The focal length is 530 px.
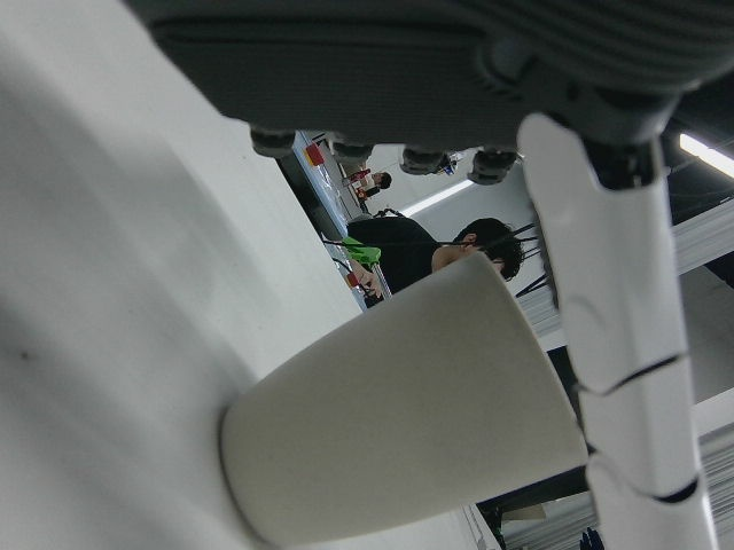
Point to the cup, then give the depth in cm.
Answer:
(403, 424), 15.1 cm

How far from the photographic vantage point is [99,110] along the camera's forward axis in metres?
0.21

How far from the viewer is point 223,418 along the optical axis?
0.19 metres

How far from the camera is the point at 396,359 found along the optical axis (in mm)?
156

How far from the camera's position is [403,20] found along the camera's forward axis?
7.1 centimetres

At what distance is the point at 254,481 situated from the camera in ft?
0.55

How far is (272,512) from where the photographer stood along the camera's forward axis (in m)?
0.17

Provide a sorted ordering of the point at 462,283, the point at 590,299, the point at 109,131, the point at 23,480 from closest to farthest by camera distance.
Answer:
1. the point at 590,299
2. the point at 23,480
3. the point at 462,283
4. the point at 109,131

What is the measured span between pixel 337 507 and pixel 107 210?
12.2cm

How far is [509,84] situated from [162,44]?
0.05m

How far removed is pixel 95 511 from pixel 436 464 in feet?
0.28

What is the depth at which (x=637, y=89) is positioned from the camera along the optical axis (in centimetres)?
6.4

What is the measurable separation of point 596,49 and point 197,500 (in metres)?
0.15

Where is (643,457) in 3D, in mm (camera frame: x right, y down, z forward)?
(47, 32, 91)

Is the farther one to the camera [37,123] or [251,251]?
[251,251]

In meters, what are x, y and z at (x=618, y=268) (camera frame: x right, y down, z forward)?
(0.036, -0.001, 0.076)

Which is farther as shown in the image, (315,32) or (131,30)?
(131,30)

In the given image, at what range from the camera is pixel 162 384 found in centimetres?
16.2
